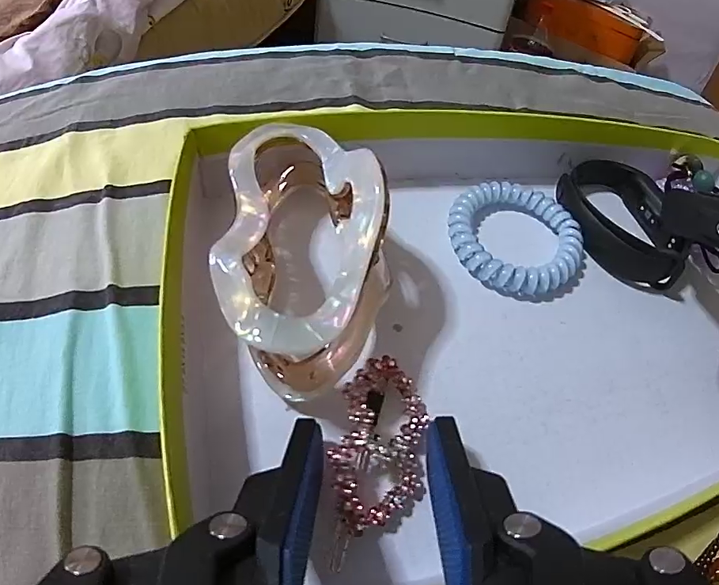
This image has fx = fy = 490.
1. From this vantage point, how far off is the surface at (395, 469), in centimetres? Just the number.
12.5
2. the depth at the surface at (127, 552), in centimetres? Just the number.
10.6
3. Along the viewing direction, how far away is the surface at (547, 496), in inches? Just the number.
5.0
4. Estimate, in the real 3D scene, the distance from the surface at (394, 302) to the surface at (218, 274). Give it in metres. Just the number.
0.063
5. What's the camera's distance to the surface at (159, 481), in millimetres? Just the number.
119
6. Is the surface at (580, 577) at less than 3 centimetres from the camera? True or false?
False.
